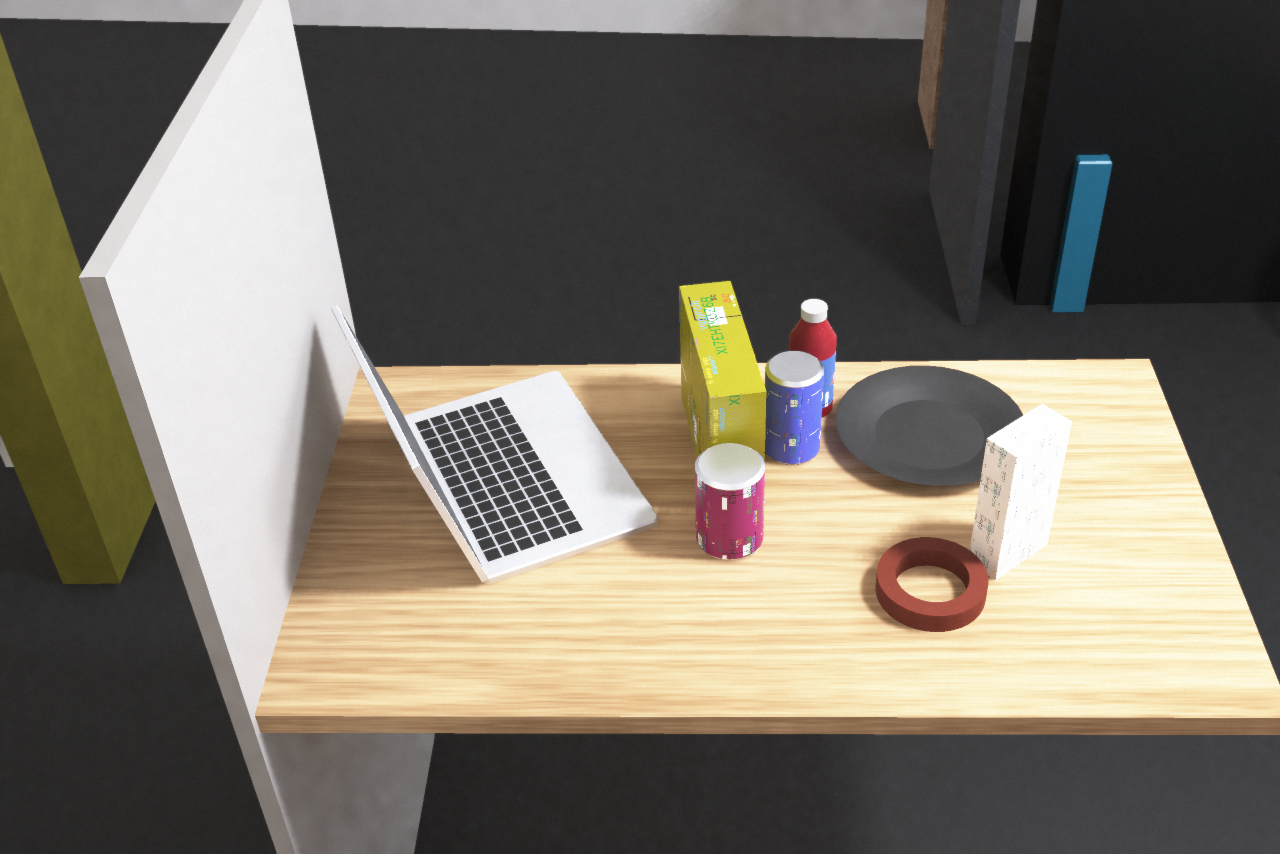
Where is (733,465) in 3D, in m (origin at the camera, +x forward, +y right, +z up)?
(1.503, 0.098, -0.040)

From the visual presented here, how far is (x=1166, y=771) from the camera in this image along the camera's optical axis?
2.218 m

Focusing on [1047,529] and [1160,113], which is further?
[1160,113]

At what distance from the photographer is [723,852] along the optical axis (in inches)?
84.10

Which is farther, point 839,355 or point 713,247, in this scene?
point 713,247

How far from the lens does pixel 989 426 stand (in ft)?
5.561

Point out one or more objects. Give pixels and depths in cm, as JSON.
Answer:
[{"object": "plate", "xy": [923, 423], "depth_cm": 170.8}]

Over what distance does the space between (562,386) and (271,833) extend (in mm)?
621

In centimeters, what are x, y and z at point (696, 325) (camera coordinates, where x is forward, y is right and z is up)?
(160.3, 6.3, 11.4)

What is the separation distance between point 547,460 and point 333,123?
2.576 m

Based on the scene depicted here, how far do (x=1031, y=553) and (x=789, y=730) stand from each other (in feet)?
1.134

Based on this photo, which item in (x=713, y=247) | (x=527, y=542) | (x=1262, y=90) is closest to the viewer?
(x=527, y=542)

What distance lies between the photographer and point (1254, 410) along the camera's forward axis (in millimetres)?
2876

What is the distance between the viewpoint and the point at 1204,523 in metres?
1.566

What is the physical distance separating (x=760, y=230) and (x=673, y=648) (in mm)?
2143

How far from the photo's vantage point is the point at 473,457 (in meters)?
1.679

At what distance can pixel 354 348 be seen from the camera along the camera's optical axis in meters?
1.550

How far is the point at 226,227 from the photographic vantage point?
1.339m
